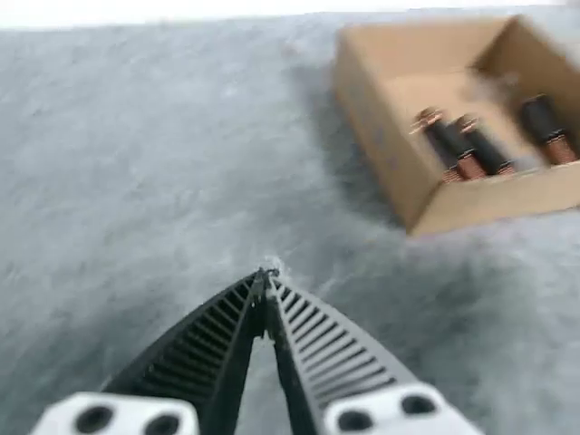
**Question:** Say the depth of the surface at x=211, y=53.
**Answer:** 0.357 metres

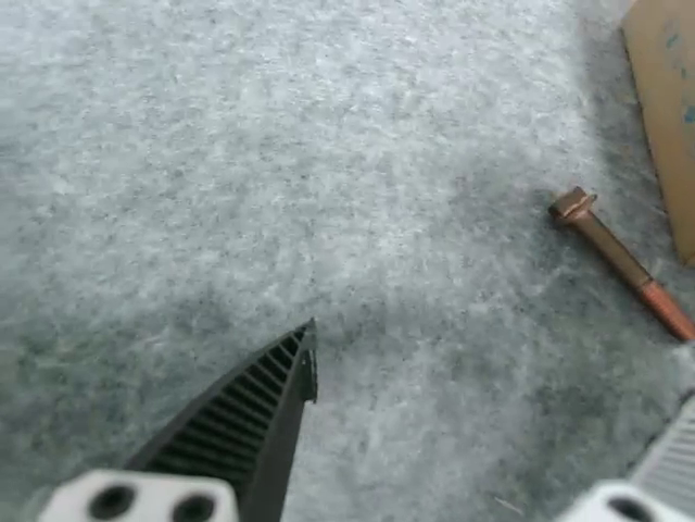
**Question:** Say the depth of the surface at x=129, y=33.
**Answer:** 0.221 metres

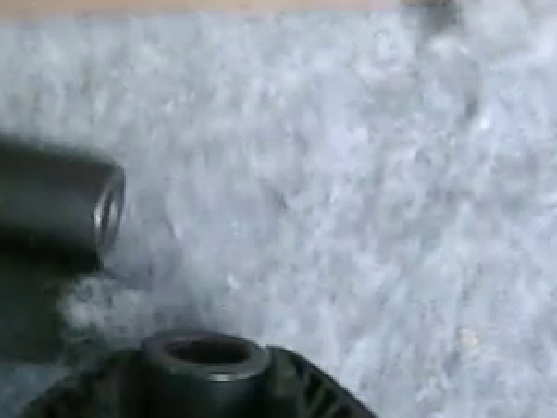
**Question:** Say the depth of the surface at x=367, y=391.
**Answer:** 0.139 metres

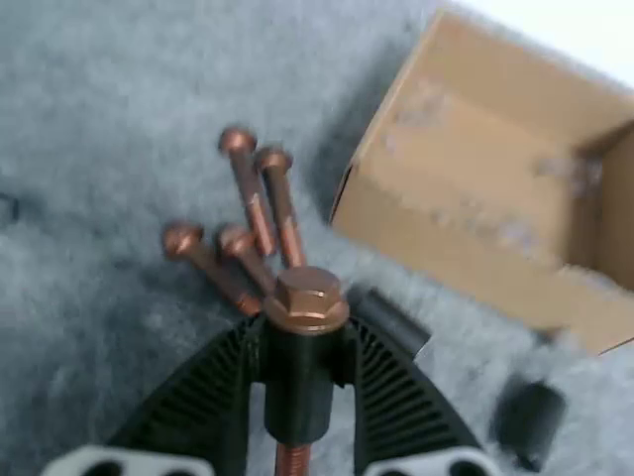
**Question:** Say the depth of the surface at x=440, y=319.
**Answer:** 0.215 metres

